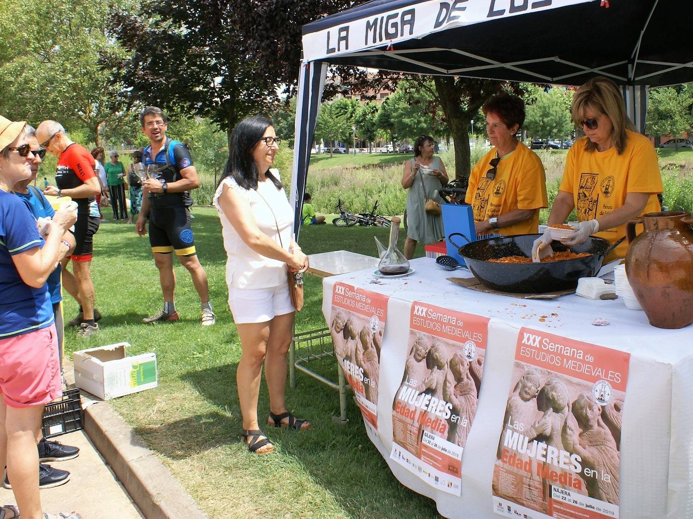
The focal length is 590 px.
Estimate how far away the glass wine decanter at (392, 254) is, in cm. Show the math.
Edges: (392, 217), (403, 274)
True size ≈ 29.5 cm
Apparent size = sqrt((403 - 392)^2 + (274 - 217)^2) = 58 px
Depth = focal length * true size / apparent size = 590 * 29.5 / 58 = 300.1 cm
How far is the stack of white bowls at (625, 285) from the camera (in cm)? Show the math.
Edges: (615, 265), (633, 309)
True size ≈ 17.5 cm
Apparent size = sqrt((633 - 615)^2 + (309 - 265)^2) = 48 px
Depth = focal length * true size / apparent size = 590 * 17.5 / 48 = 215.1 cm
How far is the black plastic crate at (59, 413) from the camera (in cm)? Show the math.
Edges: (63, 391), (63, 434)
True size ≈ 24.7 cm
Apparent size = 434 - 391 = 43 px
Depth = focal length * true size / apparent size = 590 * 24.7 / 43 = 338.9 cm
